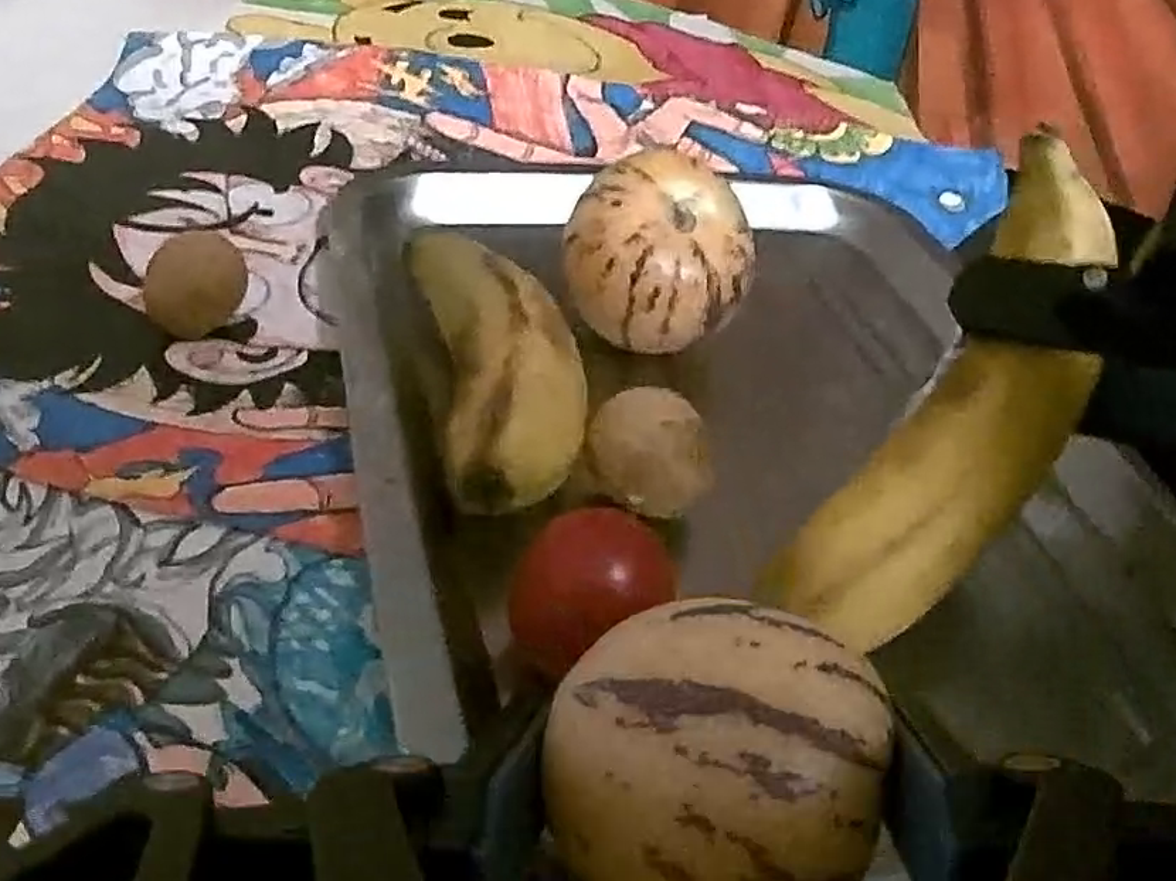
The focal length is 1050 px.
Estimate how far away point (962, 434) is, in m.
0.206
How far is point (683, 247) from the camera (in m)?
0.260
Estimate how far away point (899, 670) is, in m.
0.214
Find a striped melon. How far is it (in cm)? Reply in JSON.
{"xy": [716, 757], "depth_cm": 12.2}
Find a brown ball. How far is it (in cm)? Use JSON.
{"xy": [196, 276], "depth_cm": 23.2}
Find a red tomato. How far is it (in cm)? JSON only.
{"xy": [598, 565], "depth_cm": 17.9}
